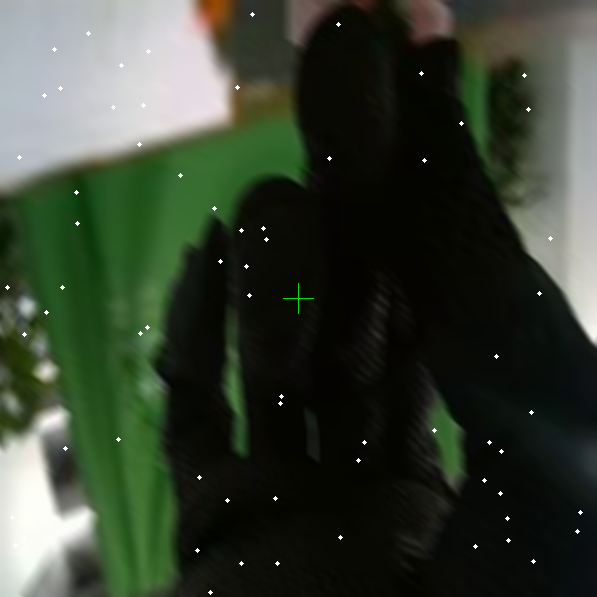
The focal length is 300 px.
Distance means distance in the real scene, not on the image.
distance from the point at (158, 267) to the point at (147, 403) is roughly 0.3 meters
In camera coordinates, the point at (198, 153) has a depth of 1.2 meters.
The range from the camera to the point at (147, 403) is 1.3 meters.
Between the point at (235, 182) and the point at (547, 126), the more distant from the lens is the point at (547, 126).
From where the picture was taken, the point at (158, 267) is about 1.2 meters away.
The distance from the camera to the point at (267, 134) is 1.2 meters.
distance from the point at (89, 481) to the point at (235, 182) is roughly 0.9 meters
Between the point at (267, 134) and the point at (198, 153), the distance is 0.3 meters.
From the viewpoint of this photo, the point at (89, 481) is 1.2 meters away.
